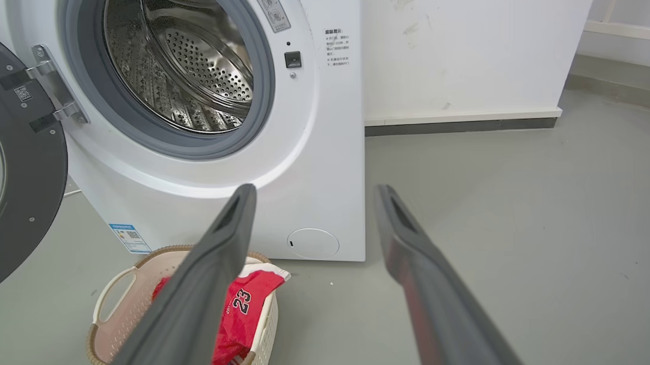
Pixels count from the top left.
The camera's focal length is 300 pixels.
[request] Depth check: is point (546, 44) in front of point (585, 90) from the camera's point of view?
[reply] yes
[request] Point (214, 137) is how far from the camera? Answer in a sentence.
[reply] It's about 55.6 centimeters away.
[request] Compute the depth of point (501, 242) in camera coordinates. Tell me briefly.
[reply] Approximately 73.4 centimeters.
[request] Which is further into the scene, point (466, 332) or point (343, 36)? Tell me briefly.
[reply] Point (343, 36), I'd say.
